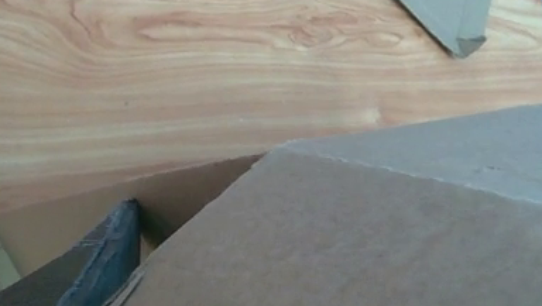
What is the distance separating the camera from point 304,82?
452mm

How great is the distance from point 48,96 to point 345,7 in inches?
10.59

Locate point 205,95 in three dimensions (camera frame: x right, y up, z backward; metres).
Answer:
(-0.043, 0.038, -0.393)

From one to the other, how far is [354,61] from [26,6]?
0.861ft

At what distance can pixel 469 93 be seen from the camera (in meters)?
0.586

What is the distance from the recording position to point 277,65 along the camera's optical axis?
440mm

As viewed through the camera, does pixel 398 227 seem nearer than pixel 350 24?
Yes

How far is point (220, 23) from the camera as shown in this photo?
417 millimetres

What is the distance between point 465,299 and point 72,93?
30.1 cm

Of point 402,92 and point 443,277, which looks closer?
point 443,277

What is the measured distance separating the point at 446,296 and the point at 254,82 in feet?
1.179

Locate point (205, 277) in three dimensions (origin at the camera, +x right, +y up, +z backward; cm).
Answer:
(-1.0, -1.8, -8.8)

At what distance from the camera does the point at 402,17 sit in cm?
55.2

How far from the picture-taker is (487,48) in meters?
0.628

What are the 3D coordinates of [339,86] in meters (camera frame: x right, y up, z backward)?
(0.052, 0.051, -0.476)

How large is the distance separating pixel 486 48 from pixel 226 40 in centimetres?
32.6

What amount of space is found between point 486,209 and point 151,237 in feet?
0.271

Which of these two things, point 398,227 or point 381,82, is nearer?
point 398,227

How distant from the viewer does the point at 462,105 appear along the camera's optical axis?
576 millimetres

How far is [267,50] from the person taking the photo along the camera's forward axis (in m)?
0.438

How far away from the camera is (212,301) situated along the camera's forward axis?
0.083 meters
